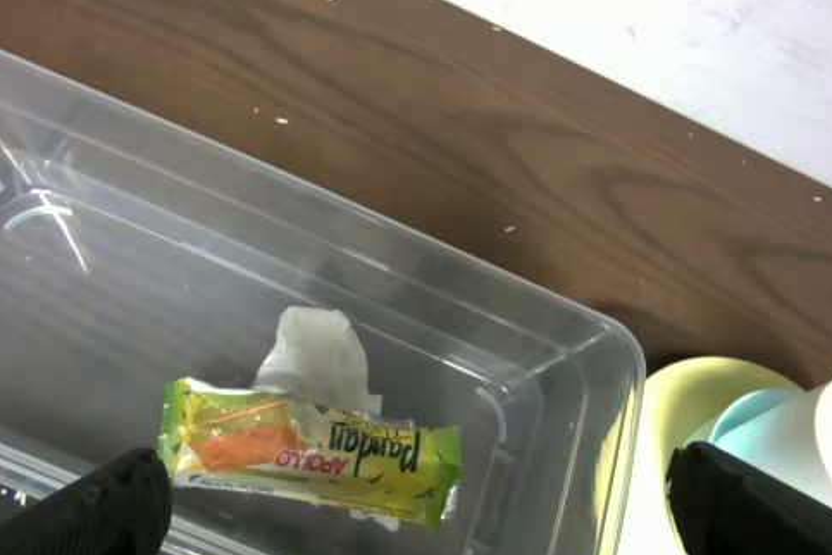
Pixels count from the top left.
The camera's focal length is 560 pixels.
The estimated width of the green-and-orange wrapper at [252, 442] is 0.039 m.
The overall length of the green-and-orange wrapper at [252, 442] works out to 0.128 m.
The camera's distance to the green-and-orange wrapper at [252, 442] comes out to 0.241 m.
